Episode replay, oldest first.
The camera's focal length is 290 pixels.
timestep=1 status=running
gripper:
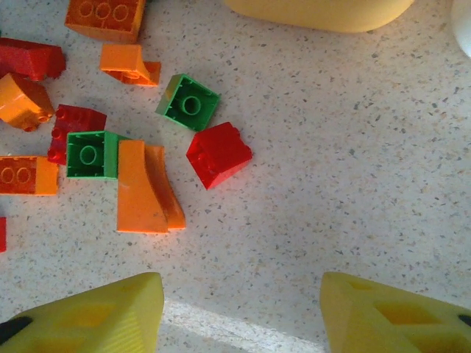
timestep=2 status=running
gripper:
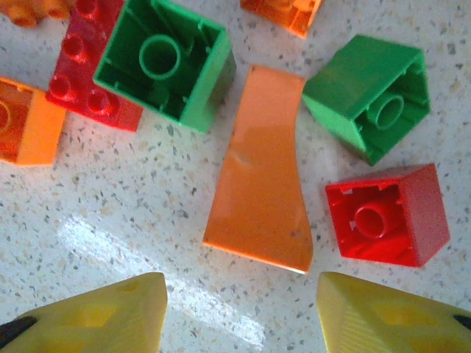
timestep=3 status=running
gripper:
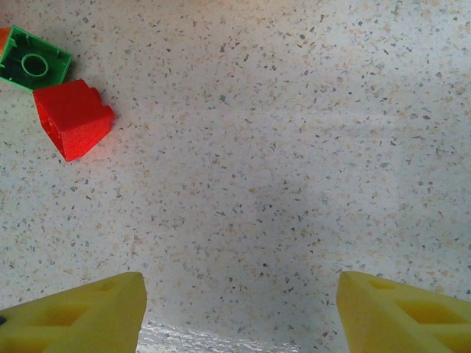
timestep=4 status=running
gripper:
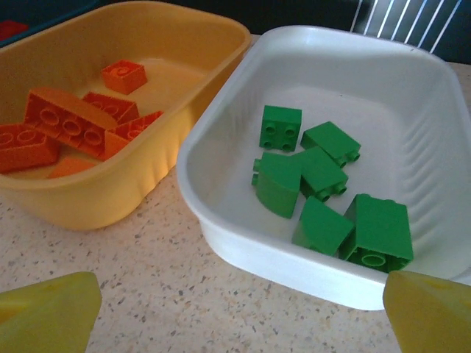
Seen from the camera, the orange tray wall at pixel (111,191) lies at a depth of 16.8 cm.
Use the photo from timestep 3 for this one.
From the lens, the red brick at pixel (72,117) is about 15.9 cm away.
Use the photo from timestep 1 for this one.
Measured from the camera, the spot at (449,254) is 17.9 cm away.
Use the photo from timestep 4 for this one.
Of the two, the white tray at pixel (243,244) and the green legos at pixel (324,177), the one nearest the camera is the white tray.
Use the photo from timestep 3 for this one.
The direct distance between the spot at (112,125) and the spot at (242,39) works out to 9.7 cm.
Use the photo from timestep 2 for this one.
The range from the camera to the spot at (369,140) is 11.4 cm.
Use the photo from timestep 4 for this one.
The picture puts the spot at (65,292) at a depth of 7.6 cm.
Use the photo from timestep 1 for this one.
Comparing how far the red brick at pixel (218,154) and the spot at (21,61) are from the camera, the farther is the spot at (21,61).
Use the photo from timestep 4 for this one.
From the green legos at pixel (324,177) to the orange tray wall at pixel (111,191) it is 14.6 cm.
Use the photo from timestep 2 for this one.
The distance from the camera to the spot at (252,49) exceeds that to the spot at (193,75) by 2.8 cm.
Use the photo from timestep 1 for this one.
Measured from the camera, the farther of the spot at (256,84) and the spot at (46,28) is the spot at (46,28).
